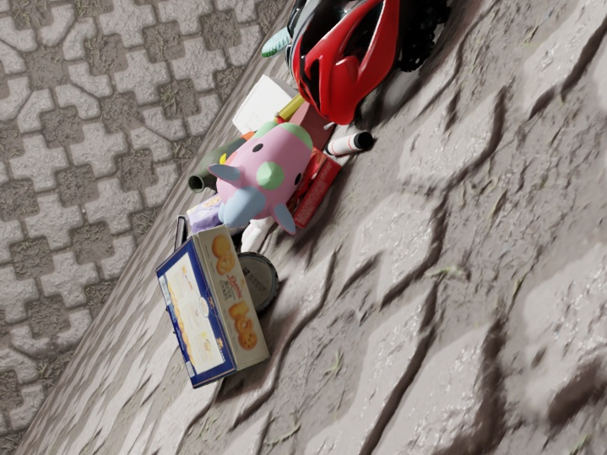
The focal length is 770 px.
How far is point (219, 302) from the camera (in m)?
0.806
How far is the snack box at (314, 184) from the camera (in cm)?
97.6
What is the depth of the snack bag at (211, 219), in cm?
126.2
